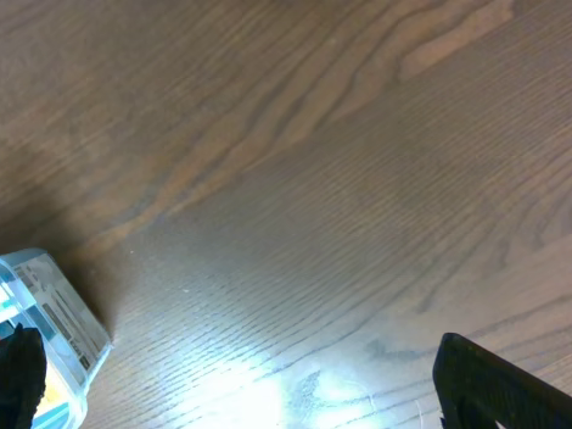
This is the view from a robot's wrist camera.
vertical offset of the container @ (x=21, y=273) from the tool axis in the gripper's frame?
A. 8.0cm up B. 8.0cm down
B
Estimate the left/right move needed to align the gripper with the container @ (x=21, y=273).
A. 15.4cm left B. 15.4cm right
A
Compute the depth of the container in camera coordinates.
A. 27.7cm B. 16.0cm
A
